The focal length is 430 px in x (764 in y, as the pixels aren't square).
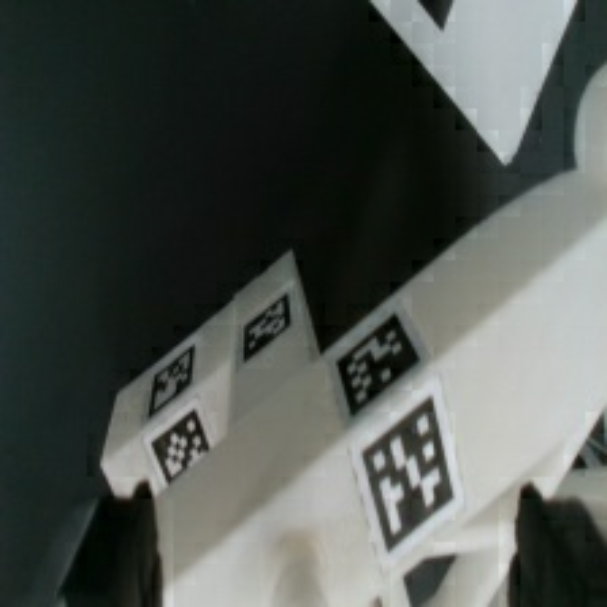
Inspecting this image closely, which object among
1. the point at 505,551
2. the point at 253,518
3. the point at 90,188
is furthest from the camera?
the point at 90,188

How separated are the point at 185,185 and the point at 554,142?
17.5 cm

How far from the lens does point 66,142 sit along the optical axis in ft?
0.593

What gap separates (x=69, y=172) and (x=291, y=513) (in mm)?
136

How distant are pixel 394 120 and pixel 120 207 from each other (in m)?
0.124

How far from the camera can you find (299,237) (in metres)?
0.201

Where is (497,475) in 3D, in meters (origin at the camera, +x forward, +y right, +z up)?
(0.118, 0.052, -0.027)

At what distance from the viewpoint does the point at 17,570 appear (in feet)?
0.713

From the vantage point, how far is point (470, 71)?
0.196 metres

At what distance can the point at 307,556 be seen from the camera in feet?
0.359

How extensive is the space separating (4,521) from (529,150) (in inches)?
10.89

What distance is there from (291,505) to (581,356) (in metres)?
0.080

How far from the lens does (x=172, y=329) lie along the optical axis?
20.2cm

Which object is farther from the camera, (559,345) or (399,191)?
(399,191)

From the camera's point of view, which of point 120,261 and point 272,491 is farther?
point 120,261

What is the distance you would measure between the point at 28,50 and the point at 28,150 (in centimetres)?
2.3

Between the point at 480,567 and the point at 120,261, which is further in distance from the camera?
the point at 120,261

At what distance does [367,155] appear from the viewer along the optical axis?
19.8 cm

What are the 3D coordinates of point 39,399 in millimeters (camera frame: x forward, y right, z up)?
(201, -126, -27)

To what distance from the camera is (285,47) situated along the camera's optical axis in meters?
0.184

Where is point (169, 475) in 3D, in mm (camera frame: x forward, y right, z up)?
(184, -60, -43)

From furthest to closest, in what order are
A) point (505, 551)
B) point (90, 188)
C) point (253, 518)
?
point (90, 188), point (505, 551), point (253, 518)

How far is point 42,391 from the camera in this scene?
200mm
